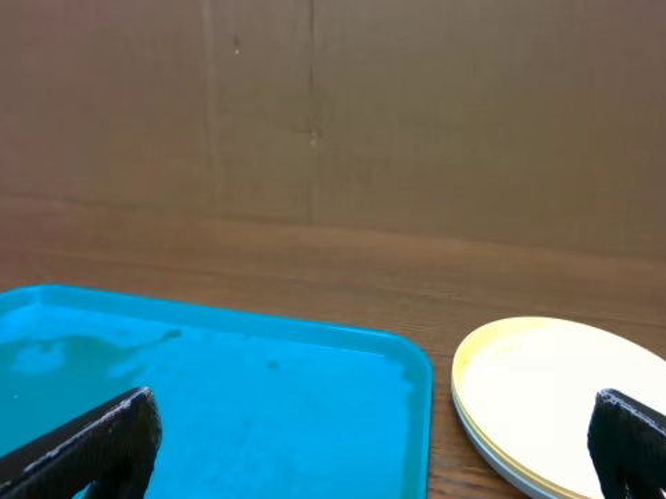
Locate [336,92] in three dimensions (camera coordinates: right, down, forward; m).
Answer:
(0.006, -0.197, 0.564)

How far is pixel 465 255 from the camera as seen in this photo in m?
0.56

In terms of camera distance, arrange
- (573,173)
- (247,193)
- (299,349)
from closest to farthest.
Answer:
(299,349) < (573,173) < (247,193)

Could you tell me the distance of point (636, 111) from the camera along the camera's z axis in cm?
49.0

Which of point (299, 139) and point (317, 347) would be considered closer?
point (317, 347)

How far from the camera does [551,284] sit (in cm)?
49.4

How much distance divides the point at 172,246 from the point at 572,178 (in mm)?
510

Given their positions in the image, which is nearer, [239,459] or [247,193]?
[239,459]

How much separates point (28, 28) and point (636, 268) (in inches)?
33.33

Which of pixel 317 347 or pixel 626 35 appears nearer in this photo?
pixel 317 347

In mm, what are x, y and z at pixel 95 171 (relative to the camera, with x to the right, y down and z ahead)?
(-349, -116, 694)

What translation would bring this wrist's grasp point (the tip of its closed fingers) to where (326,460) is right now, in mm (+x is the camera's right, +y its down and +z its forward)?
(-12, 102, 198)

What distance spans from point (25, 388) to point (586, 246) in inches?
24.11

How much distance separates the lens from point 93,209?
693 millimetres

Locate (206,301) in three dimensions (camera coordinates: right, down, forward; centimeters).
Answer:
(-12.7, 5.3, 46.9)

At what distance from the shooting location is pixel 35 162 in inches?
27.99

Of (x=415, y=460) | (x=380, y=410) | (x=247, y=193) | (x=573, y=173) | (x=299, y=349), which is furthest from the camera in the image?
(x=247, y=193)

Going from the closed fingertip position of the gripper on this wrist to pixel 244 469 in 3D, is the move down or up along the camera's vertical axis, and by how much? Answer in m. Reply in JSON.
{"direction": "down", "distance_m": 0.104}

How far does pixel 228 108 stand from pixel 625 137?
49.8cm

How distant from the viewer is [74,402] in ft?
1.12

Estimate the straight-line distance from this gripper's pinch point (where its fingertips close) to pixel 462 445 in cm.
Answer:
24.5

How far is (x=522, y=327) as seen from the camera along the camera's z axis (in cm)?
38.2

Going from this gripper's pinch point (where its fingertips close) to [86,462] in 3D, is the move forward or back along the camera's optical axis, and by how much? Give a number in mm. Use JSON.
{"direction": "back", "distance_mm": 18}

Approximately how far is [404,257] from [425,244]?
4.6cm

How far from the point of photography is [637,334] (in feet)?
1.34

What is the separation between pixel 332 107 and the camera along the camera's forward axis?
1.879 ft

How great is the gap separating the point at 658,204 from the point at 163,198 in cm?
67.4
